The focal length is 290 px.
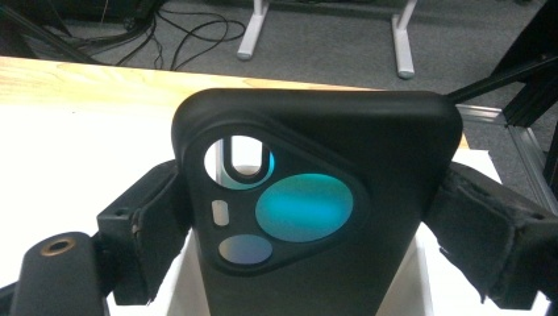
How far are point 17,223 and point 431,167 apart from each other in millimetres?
279

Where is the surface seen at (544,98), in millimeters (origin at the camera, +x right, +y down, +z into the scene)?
(990, -223, 1055)

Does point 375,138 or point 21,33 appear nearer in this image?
point 375,138

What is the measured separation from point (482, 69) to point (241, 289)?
1669 mm

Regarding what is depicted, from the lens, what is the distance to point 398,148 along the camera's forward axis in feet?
0.25

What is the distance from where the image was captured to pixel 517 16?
5.316 feet

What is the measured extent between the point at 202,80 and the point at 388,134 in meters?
0.30

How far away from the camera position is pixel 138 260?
67mm

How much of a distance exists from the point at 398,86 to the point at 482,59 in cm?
51.3

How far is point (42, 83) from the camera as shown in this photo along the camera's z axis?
0.33 metres

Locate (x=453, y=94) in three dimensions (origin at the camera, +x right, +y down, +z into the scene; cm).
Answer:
(66.4, -24.2, 107.2)

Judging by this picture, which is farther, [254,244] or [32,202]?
[32,202]

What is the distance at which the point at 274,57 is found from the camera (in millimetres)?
1352

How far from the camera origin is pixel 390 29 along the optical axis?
1.51 meters

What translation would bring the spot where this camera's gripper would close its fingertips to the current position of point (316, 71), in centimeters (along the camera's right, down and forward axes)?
(16.9, -40.4, 119.5)

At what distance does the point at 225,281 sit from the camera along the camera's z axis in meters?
0.10

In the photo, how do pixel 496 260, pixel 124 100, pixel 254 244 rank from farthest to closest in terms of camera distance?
1. pixel 124 100
2. pixel 254 244
3. pixel 496 260

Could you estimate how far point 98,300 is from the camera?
50 mm

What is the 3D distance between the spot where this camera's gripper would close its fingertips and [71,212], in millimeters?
204

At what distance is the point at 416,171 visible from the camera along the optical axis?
0.08 metres

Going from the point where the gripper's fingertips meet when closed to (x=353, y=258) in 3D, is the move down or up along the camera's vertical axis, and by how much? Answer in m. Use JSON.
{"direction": "down", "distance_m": 0.025}

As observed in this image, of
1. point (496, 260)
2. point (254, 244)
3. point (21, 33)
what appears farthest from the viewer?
point (21, 33)

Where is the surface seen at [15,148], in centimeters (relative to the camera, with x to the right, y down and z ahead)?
(-23.5, -0.9, 25.3)

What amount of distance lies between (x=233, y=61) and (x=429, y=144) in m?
1.35

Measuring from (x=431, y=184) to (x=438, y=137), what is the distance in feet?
0.05

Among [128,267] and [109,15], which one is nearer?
[128,267]

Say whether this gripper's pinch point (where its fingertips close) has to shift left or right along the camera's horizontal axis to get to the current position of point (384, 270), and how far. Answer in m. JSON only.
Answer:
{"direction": "right", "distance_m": 0.028}
